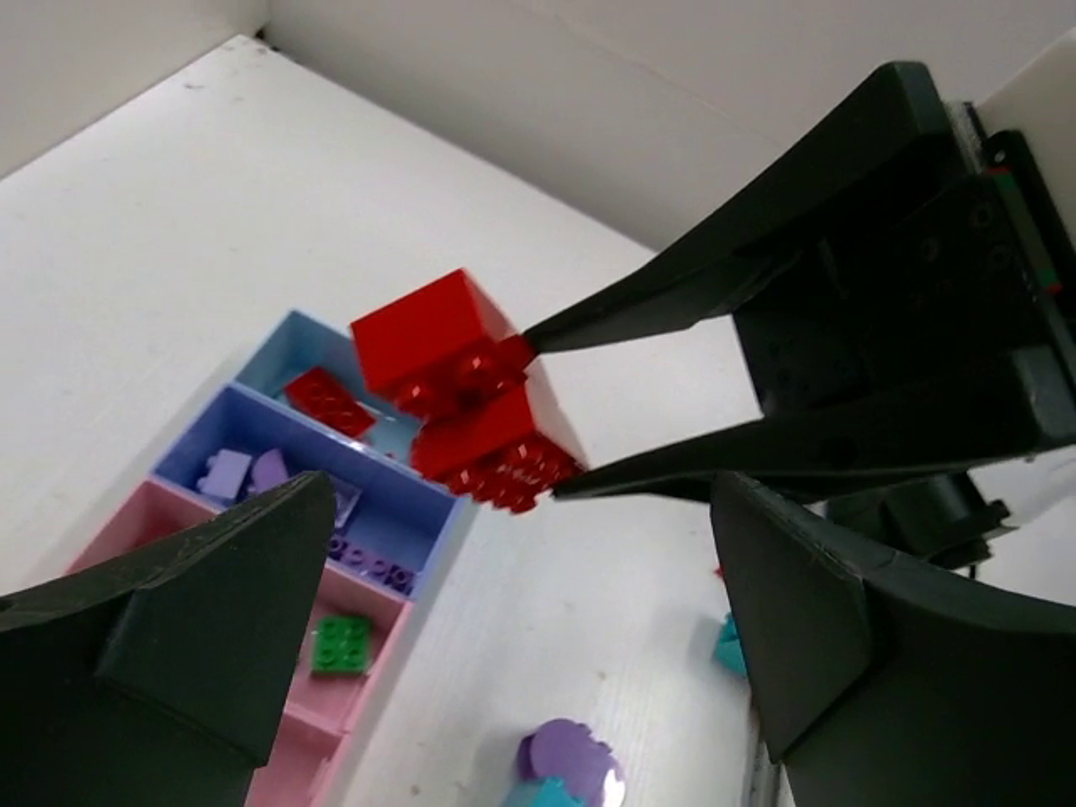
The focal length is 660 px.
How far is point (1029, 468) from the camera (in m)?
0.44
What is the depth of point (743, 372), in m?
0.68
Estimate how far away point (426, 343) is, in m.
0.15
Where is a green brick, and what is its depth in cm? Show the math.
Position in the image: (342, 638)
Edge pixels: (341, 617), (341, 673)
Size in pixels = 673 - 617 = 56 px
Real size ≈ 3.2 cm
Depth = focal length * real size / size in pixels = 660 * 3.2 / 56 = 37.7 cm
